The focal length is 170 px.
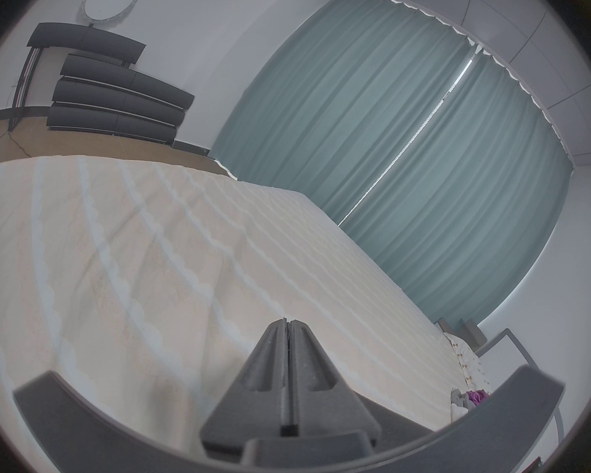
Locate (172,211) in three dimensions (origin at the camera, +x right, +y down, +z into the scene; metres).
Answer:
(-0.196, -0.041, 0.236)

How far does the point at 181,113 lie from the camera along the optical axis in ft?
3.925

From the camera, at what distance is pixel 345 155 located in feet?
4.174

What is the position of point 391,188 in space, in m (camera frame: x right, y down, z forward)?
(0.731, -0.364, 1.185)

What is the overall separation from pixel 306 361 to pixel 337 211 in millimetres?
1377

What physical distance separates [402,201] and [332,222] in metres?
0.620

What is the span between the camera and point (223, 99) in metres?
1.389

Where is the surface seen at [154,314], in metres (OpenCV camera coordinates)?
(-0.131, 0.073, 0.122)

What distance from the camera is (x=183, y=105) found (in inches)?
45.27

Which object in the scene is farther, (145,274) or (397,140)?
(397,140)

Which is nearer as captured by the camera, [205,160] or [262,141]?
[262,141]

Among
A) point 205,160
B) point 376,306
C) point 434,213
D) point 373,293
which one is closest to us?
point 376,306

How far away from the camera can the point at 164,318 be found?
0.126m

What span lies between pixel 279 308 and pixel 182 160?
169.9 centimetres

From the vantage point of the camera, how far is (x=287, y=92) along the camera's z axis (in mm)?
1333

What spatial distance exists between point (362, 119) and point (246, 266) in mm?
1469

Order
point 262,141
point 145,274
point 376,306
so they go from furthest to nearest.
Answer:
point 262,141 → point 376,306 → point 145,274

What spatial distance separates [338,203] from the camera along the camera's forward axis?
1.358 m

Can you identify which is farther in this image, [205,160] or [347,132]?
[205,160]

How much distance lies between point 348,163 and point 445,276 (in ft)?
3.998

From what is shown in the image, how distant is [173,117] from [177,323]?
6.113ft

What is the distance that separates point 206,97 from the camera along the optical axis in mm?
1255

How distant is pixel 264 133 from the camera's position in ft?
4.917
